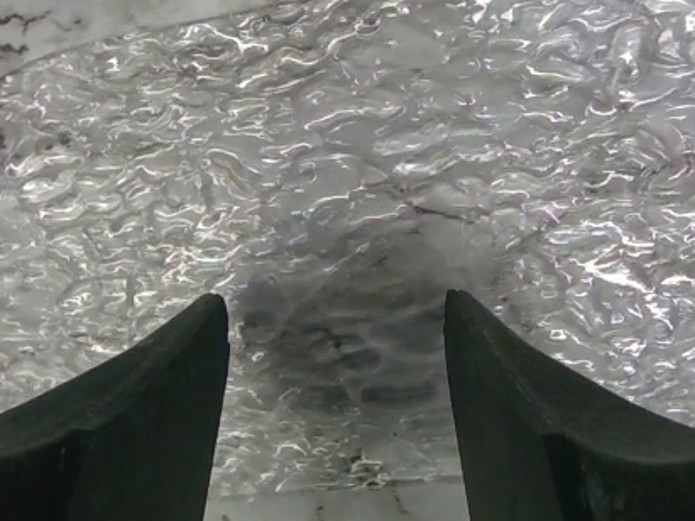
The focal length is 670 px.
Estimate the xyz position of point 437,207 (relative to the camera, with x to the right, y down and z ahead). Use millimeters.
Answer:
(20, -12, 148)

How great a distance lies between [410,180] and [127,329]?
0.08 meters

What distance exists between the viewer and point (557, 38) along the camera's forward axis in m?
0.14

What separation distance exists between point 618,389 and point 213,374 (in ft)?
0.30

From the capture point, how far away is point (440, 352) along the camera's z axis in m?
0.16

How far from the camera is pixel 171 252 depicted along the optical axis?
161 mm

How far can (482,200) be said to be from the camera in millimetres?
146

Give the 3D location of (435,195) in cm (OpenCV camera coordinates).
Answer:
(2.0, -1.5, 14.8)

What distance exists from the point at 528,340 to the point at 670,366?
33mm

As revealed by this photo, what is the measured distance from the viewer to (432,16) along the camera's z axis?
0.450ft

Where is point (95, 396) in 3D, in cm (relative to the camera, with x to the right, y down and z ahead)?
(-3.4, 1.8, 9.2)

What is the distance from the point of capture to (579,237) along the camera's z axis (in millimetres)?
146

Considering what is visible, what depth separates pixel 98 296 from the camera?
0.17 m

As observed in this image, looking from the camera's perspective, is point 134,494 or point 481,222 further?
point 481,222

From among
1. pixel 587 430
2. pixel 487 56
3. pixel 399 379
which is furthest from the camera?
pixel 399 379

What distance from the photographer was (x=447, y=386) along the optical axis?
0.524ft

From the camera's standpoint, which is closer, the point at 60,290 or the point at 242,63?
the point at 242,63

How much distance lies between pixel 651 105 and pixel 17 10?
14.3 cm

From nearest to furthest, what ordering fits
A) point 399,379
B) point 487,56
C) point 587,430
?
point 587,430, point 487,56, point 399,379

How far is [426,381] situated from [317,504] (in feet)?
0.15

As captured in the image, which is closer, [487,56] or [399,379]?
[487,56]

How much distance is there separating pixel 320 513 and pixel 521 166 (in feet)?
0.33

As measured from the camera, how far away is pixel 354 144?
147 mm
